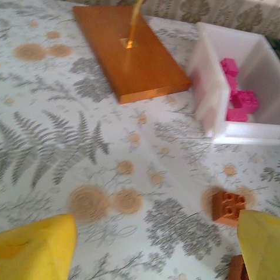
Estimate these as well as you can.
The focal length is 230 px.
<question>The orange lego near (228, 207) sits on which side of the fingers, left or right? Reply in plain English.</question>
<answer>Should be right.</answer>
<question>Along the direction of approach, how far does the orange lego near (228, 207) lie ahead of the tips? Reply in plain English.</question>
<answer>Around 5 inches to go.</answer>
